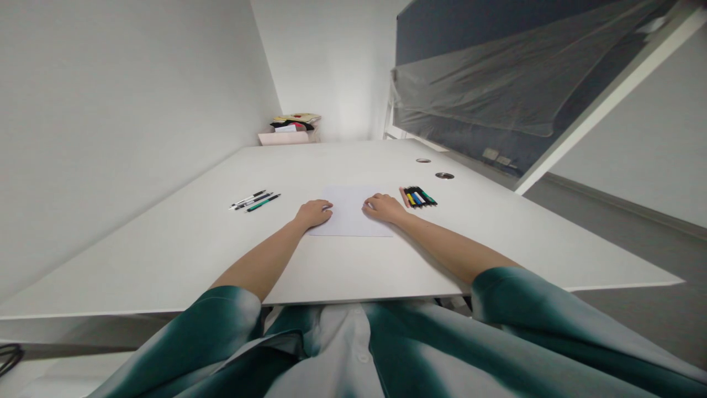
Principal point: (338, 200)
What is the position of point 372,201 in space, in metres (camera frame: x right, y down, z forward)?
(0.100, 0.005, 0.505)

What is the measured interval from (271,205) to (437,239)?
0.48m

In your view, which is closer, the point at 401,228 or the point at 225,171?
the point at 401,228

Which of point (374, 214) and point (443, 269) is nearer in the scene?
point (443, 269)

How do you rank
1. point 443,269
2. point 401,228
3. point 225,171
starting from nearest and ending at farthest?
1. point 443,269
2. point 401,228
3. point 225,171

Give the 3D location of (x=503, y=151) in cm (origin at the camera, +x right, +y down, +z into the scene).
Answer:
(68.0, -26.6, 70.6)

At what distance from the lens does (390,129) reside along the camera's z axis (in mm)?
1862

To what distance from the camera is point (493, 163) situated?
766mm

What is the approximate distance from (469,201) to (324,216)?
1.453 ft

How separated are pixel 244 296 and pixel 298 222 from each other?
201 millimetres

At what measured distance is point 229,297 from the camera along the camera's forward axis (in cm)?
24.2

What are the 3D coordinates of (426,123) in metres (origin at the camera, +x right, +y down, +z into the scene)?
(0.612, -0.709, 1.192)

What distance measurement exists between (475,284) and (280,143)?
5.465 feet

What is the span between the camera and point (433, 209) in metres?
0.51

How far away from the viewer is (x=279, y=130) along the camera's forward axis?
1.72 metres

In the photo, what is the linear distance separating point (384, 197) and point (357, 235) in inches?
6.71

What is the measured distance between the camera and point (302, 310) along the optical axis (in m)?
0.34

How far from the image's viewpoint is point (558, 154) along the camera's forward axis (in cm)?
50.0

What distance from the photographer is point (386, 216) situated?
1.423 ft

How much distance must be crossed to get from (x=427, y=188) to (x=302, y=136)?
128.0 centimetres

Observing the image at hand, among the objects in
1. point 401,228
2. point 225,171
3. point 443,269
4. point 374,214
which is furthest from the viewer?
point 225,171

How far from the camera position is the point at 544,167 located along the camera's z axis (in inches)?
21.12
